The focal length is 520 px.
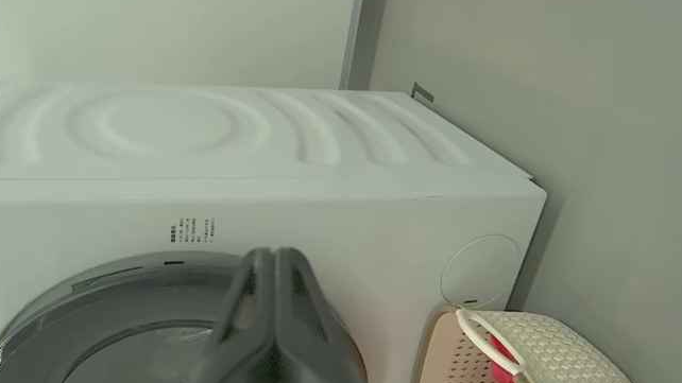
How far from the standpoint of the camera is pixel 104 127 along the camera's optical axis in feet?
2.189

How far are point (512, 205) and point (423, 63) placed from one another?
0.482 m

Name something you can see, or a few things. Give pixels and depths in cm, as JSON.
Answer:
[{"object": "washing machine", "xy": [170, 143], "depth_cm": 64.9}]

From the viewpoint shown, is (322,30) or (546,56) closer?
(546,56)

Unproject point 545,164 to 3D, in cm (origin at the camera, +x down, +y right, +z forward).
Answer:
(-3.1, 25.3, 71.5)

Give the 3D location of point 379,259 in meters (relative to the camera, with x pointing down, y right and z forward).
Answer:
(0.078, 0.042, 0.602)

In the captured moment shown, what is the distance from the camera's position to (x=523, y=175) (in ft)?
2.275

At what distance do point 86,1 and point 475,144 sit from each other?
2.461ft

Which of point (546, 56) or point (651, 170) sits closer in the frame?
point (651, 170)

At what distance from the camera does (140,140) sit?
0.645m

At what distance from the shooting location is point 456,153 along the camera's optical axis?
73.7 centimetres

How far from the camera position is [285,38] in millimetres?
1097

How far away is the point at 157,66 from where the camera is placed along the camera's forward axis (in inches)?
41.13

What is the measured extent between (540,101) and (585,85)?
74mm

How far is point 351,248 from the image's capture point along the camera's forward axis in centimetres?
58.6

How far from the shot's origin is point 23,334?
486 millimetres

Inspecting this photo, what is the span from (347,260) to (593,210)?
0.282 meters
